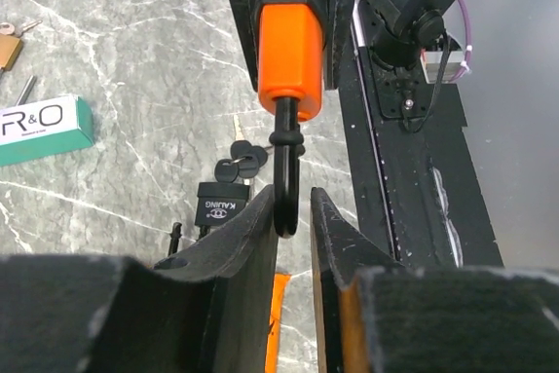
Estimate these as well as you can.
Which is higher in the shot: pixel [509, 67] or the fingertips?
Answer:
In the shot, pixel [509, 67] appears higher than the fingertips.
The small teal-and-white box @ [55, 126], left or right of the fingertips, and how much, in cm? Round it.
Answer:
27 centimetres to the left, roughly.
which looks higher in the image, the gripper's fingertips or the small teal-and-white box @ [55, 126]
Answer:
In the image, the small teal-and-white box @ [55, 126] appears higher than the gripper's fingertips.
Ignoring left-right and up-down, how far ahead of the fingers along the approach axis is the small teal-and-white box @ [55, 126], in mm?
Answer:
It's 196 millimetres.
